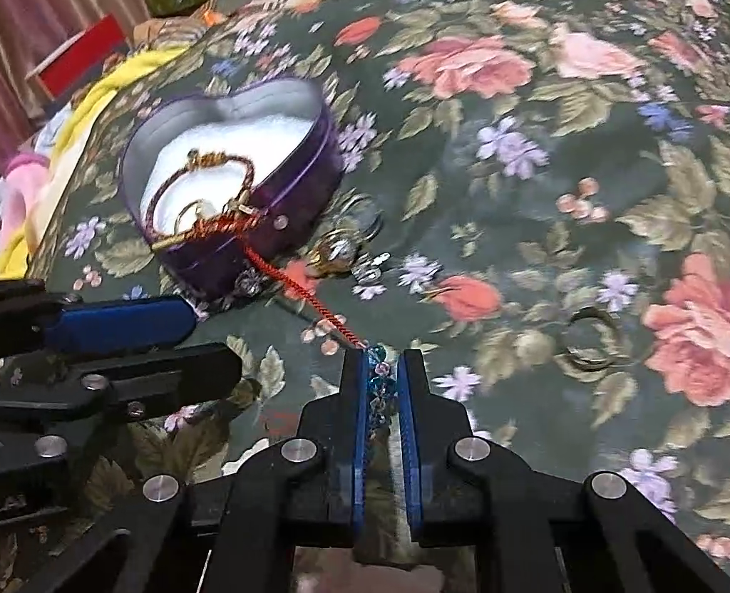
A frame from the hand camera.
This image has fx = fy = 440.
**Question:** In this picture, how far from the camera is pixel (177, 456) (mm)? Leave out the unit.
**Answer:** 134

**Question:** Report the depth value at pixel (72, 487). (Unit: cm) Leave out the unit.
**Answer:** 7

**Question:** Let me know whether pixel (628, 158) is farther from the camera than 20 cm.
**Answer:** No

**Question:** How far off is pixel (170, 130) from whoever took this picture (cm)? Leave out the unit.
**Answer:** 19

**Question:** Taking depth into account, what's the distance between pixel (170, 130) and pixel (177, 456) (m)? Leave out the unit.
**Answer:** 0.15

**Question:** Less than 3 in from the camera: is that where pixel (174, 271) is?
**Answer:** No

